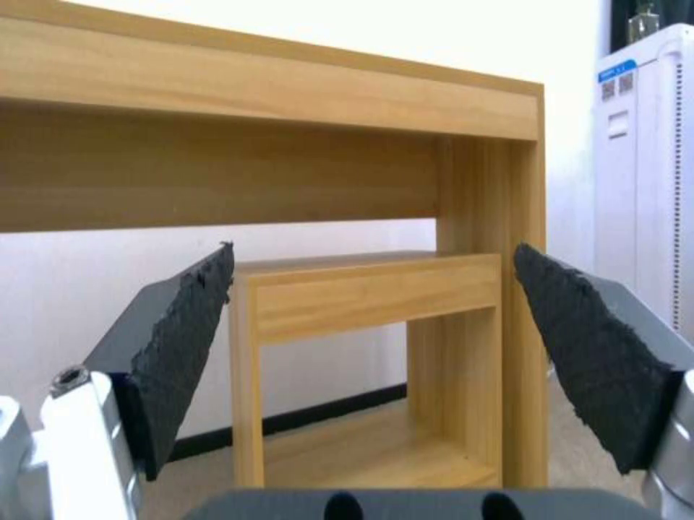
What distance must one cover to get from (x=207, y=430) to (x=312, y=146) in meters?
0.779

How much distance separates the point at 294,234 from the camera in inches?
48.40

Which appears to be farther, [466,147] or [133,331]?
[466,147]

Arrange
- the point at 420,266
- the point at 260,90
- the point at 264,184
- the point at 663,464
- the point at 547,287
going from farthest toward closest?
the point at 264,184 > the point at 420,266 > the point at 260,90 > the point at 547,287 > the point at 663,464

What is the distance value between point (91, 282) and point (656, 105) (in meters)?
1.847

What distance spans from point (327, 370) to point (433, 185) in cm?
61.2

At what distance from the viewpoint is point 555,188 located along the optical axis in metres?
1.788

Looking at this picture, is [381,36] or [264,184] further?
[381,36]

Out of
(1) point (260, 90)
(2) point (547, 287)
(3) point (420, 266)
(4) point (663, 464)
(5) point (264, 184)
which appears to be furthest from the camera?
(5) point (264, 184)

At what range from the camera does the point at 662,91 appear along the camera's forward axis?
1169 mm

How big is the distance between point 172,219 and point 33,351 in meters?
0.543

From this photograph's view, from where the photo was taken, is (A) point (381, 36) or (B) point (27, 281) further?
(A) point (381, 36)

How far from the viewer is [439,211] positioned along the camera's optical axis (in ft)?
3.556

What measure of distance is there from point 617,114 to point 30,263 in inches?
76.63

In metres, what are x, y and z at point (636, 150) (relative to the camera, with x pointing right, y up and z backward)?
(0.989, 0.277, -1.199)

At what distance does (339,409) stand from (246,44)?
101.9 centimetres

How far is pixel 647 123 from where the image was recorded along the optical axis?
1208 millimetres

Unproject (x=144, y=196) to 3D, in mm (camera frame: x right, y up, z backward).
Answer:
(-470, 107, -807)

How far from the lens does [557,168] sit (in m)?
1.790

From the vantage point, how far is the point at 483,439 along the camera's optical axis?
2.734 feet

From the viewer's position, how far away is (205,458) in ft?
3.657

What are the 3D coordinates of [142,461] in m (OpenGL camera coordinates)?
(-0.044, -0.033, -0.075)

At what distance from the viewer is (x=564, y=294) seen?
0.100 meters
